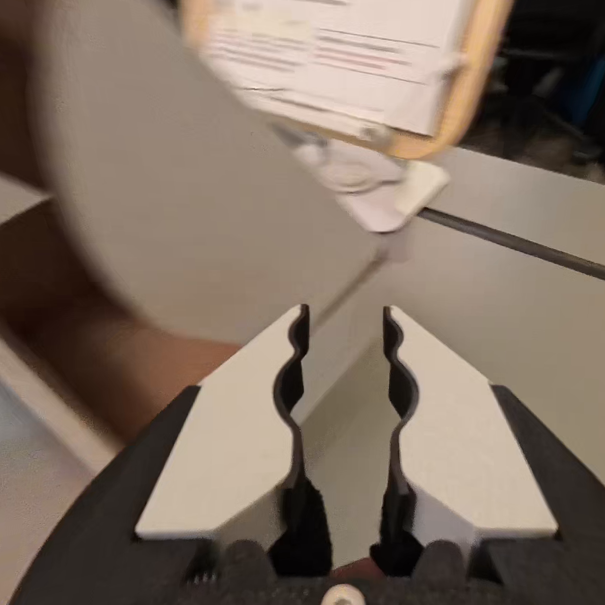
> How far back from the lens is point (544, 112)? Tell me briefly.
Close to 1626 mm.
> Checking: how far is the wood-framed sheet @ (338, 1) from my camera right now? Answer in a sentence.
It's 376 mm away.
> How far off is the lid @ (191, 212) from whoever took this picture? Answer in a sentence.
That's 157 mm.
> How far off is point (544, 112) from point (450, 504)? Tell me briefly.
Around 2059 mm.
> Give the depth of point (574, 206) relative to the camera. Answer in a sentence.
That's 454 mm.
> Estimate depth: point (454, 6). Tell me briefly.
About 317 mm.
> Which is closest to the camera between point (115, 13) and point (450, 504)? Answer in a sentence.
Point (450, 504) sits closer.
